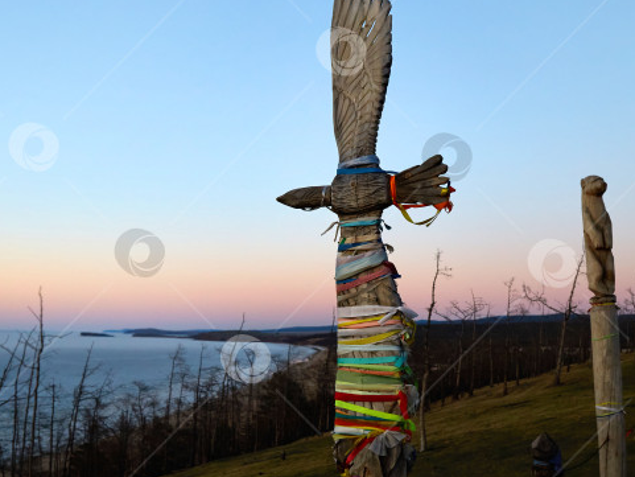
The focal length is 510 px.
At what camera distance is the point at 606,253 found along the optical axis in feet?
24.5

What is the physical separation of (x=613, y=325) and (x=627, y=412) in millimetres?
10270

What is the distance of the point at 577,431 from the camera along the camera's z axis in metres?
14.4

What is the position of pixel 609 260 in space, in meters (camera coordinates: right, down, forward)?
(4.26, 0.34, 7.42)

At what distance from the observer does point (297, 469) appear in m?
19.5

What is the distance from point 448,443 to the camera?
1835cm

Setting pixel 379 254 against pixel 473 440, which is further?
pixel 473 440

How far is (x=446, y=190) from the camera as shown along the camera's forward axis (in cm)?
272

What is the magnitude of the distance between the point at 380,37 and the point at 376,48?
2.4 inches

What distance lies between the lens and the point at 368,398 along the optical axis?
2661 millimetres

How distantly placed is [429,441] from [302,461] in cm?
581

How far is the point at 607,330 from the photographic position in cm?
739

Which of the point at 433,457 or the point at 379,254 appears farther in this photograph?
the point at 433,457

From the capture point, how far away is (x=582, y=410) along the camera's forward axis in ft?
60.8

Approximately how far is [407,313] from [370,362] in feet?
1.06

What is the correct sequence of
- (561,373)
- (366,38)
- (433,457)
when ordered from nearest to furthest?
(366,38) → (433,457) → (561,373)

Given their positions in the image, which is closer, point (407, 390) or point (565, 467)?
point (407, 390)

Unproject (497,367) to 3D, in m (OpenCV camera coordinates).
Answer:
(21.93, 15.87, 61.24)

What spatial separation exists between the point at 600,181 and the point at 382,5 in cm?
598

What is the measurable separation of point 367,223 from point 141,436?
160 ft

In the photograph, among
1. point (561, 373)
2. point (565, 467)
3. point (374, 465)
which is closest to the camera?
point (374, 465)

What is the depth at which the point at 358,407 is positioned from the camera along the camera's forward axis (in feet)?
8.77

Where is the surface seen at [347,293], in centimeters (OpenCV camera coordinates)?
(17, 32, 285)
